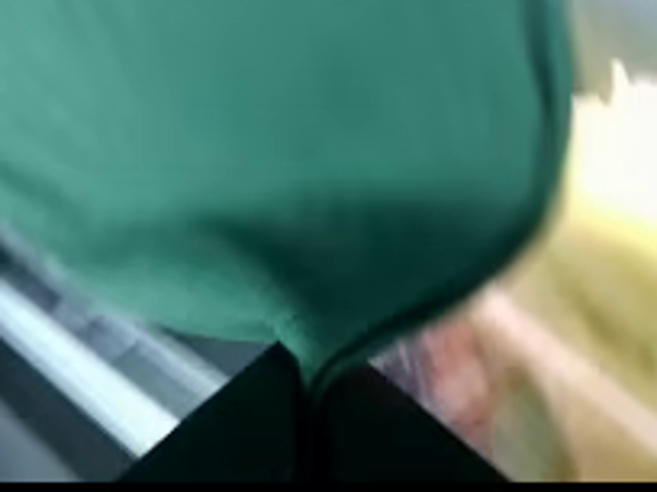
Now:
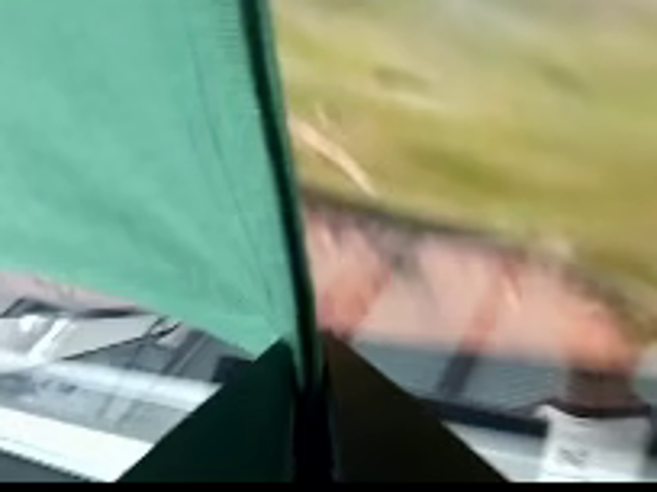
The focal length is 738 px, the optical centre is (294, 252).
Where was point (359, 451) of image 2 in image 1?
on the gripper
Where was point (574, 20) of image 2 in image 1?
out of view
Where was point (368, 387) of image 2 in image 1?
on the gripper
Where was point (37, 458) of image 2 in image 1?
[97, 416]
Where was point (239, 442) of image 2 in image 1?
on the gripper
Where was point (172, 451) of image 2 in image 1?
on the gripper
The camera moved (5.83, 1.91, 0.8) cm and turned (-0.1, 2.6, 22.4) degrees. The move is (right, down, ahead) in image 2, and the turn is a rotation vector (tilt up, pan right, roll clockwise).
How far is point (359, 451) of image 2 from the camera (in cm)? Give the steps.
Match in image 1: it moves with the camera, so can't triangulate
Depth by eye ≈ 10.9 cm
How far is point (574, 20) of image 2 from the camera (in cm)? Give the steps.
Match in image 1: out of view, so can't triangulate
Depth by eye ≈ 14.3 cm
